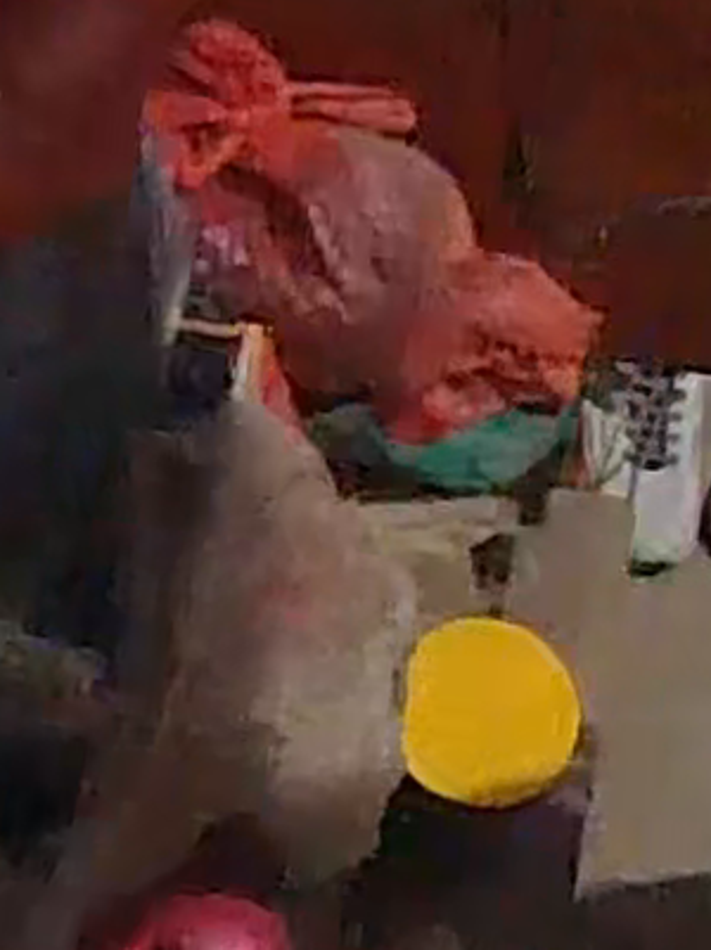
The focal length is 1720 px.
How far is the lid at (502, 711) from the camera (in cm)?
92.9
